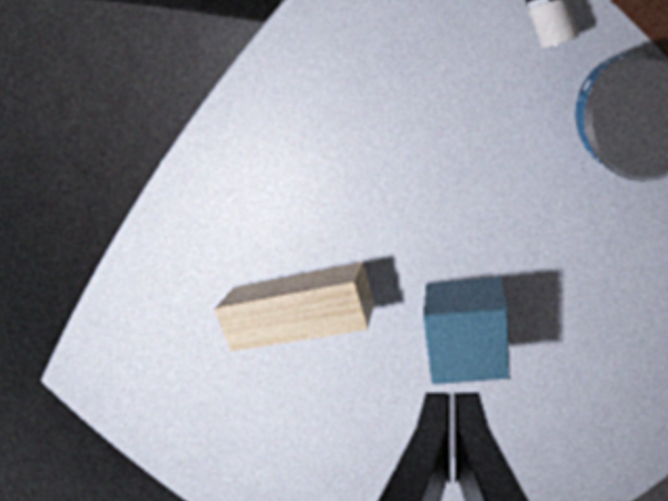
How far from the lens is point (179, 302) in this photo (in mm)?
441

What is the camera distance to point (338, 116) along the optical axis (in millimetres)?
362

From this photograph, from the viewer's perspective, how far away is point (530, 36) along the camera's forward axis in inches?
12.47

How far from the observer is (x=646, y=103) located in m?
0.283

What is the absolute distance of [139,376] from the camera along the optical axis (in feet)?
1.574

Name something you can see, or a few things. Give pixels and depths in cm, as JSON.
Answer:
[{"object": "cube", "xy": [465, 330], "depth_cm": 33.7}, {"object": "can", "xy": [639, 116], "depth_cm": 28.6}, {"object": "block", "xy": [296, 307], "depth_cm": 37.3}, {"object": "battery", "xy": [547, 5], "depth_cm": 28.5}]

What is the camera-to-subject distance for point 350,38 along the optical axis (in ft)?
1.124

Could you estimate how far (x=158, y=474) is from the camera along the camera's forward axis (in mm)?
526

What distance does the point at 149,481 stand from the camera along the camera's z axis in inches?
61.11

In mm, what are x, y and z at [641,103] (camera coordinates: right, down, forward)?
(187, -93, 284)
